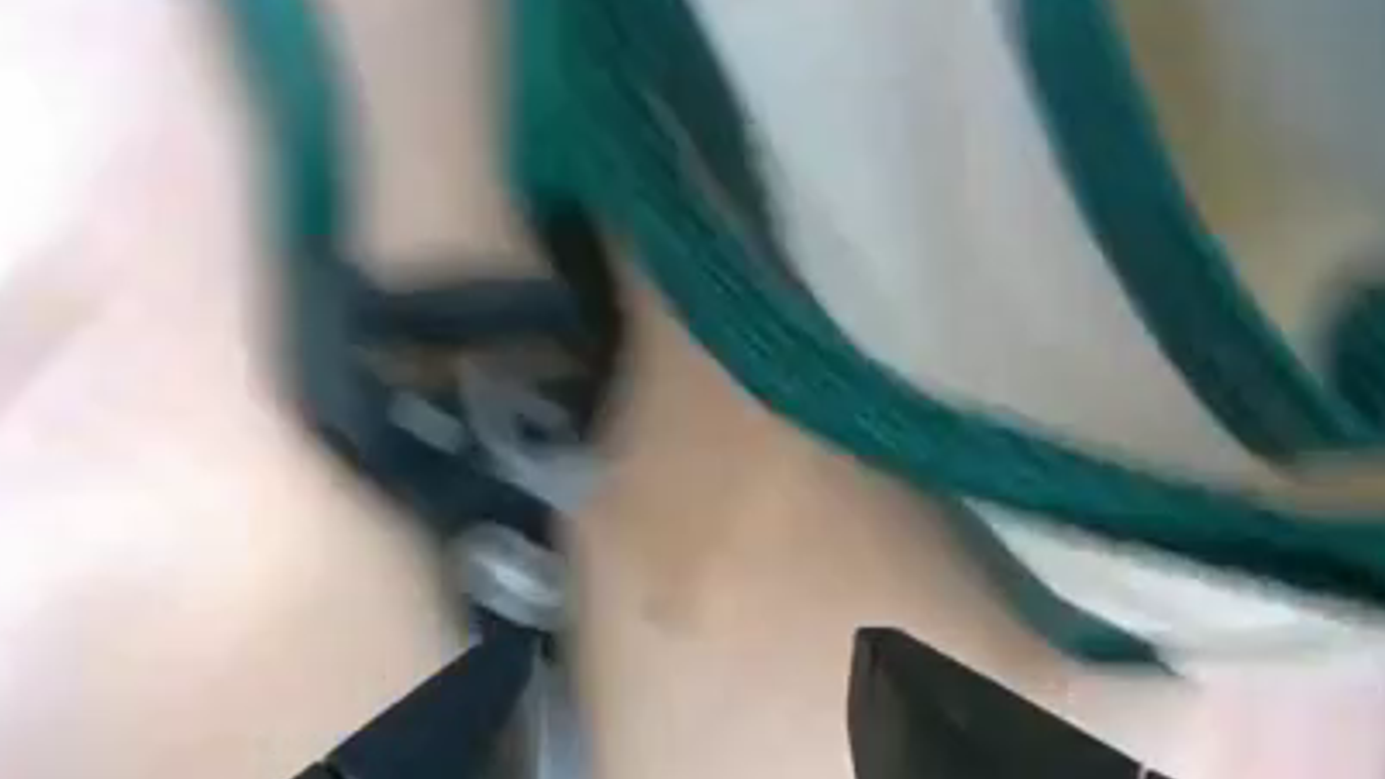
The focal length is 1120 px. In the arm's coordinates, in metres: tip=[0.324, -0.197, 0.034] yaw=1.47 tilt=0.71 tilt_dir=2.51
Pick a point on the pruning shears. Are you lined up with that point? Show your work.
Pruning shears: at (477, 487)
Where the gripper would land, going straight down: (545, 696)
Offset right in the picture ≈ -0.012 m
Offset up in the picture ≈ 0.025 m
Picture right, in the arm's axes = (cos(yaw), sin(yaw)) = (cos(1.47), sin(1.47)) = (0.101, 0.995)
Picture up, in the arm's axes = (-sin(yaw), cos(yaw)) = (-0.995, 0.101)
Move = offset right * picture right + offset up * picture up = -0.012 * (0.101, 0.995) + 0.025 * (-0.995, 0.101) = (-0.026, -0.009) m
Target = tip + move = (0.324, -0.197) + (-0.026, -0.009) = (0.298, -0.206) m
Length of the move = sqrt((-0.026)^2 + (-0.009)^2) = 0.028 m
Lined up (within 0.02 m)? 0.028 >= 0.02, so no
